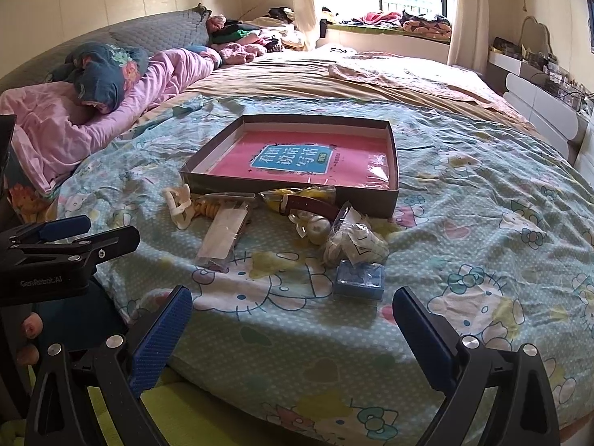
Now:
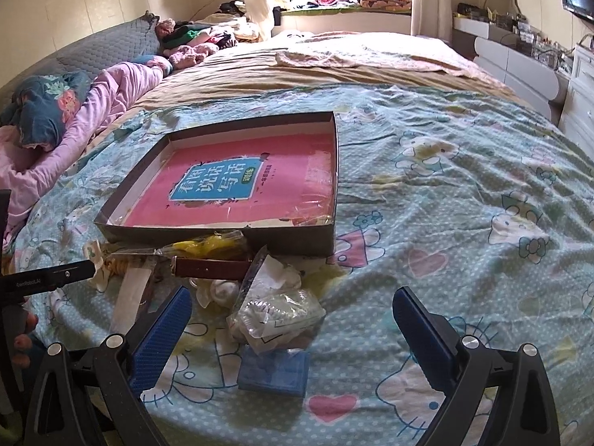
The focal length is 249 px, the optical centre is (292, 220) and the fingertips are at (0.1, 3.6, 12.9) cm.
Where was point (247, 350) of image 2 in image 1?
[342, 263]
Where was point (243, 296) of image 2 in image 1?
[336, 229]
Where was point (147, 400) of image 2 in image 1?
[240, 310]
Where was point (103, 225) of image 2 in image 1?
[190, 174]
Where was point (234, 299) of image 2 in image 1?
[327, 232]
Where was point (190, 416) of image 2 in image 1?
[285, 320]
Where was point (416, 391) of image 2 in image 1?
[454, 310]
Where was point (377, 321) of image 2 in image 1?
[425, 261]
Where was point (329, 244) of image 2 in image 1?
[392, 207]
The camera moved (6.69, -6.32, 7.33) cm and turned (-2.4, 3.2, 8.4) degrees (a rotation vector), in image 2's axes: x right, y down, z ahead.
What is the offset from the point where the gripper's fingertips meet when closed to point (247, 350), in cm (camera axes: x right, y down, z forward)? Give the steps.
Match in image 1: (342, 263)
Lens distortion: too large to triangulate
Depth by eye ≈ 14.6 cm
Right of the camera ≈ -3.0 cm
Down from the camera ≈ 8.6 cm
Offset = (right, down, depth) - fingertips = (-3.0, 8.6, 14.6) - (0.1, 3.6, 12.9) = (-3.1, 5.0, 1.7) cm
Between the fingers? no
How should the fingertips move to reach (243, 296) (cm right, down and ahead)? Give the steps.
Match in image 1: (336, 229)
Lens distortion: small
Corrected for the turn = (336, 229) rotated by (2.4, -3.2, -8.4) degrees = (322, 213)
Shift in y = 213 - 296 = -83 px
Pixels from centre = 213 - 220 = -7 px
Depth = (focal length · move down - pixels from centre · move ahead) / shift = (249 · (-6.32) - (-7) · 7.33) / (-83) = (-1573.68 - (-51.31)) / (-83) = -1522.37 / (-83) = 18.3 cm
Right of the camera ≈ -3.8 cm
Down from the camera ≈ 5.9 cm
Offset = (right, down, depth) - fingertips = (-3.8, 5.9, 18.3) - (0.1, 3.6, 12.9) = (-3.9, 2.3, 5.4) cm
Between the fingers? no
